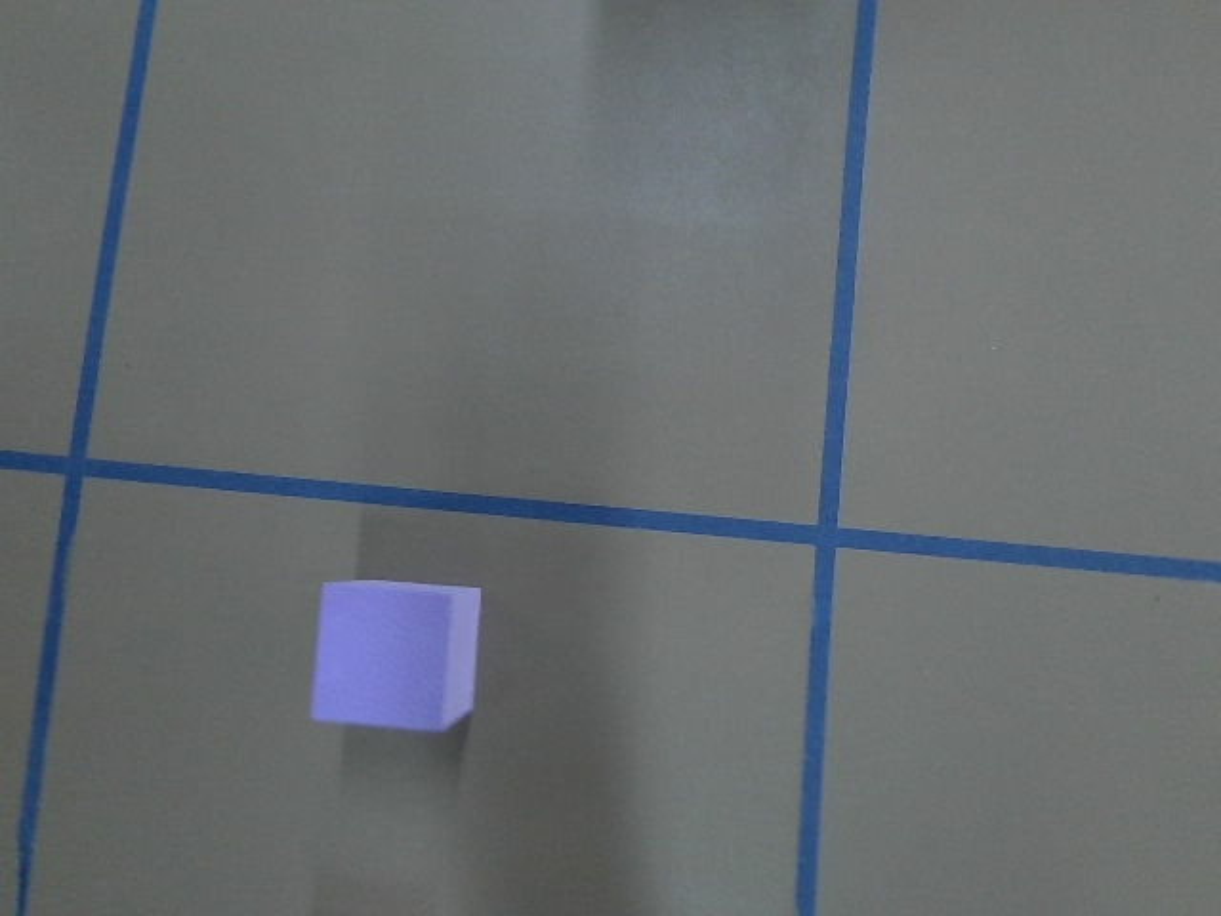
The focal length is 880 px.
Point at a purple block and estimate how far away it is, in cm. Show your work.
Location: (392, 657)
Edges: (315, 650), (476, 662)
Size in pixels = √((476 − 315)² + (662 − 650)²) = 161 px
Real size ≈ 7.8 cm
Depth = focal length × real size ÷ size in pixels = 880 × 7.8 ÷ 161 = 42.6 cm
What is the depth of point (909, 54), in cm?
47.6
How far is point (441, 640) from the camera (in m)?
0.399
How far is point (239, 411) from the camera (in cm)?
48.0
